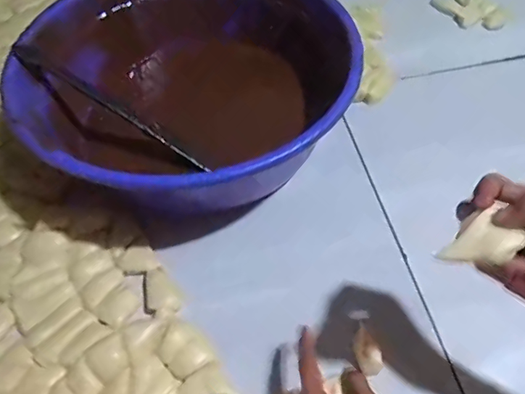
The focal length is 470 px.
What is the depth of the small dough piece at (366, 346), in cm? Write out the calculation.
Opposite edges: (359, 324), (377, 374)
Real size: about 5.5 cm
Apparent size = sqrt((377 - 359)^2 + (374 - 324)^2) = 53 px
Depth = focal length * real size / apparent size = 470 * 5.5 / 53 = 48.8 cm
